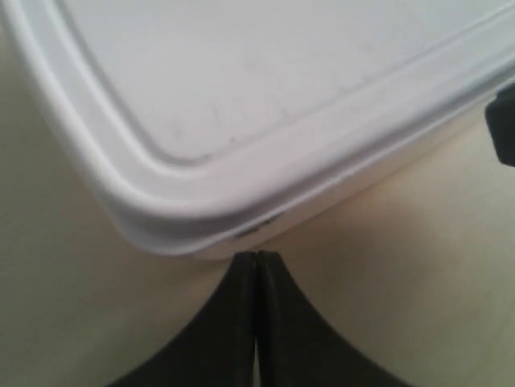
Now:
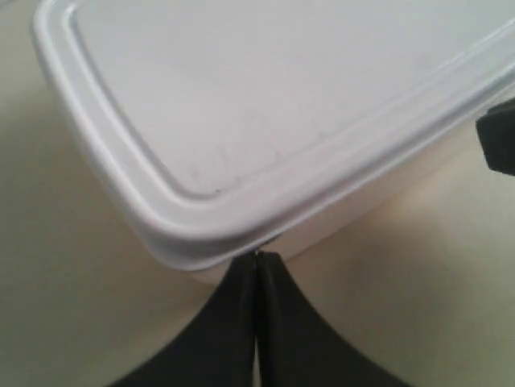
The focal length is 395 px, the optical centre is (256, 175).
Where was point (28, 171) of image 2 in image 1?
out of view
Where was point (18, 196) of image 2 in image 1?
out of view
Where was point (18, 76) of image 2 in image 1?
out of view
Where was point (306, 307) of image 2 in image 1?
on the gripper
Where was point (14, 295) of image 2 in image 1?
out of view
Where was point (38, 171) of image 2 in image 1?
out of view
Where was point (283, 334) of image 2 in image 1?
on the gripper
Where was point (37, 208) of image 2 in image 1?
out of view
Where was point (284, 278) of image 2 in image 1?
on the gripper
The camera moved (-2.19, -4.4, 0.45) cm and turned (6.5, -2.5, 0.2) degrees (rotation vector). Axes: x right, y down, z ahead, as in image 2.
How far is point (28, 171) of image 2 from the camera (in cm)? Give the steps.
Same point in image 1: out of view, so can't triangulate
Estimated depth ≈ 18.5 cm
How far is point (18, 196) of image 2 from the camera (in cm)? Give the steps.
Same point in image 1: out of view, so can't triangulate
Estimated depth ≈ 17.9 cm
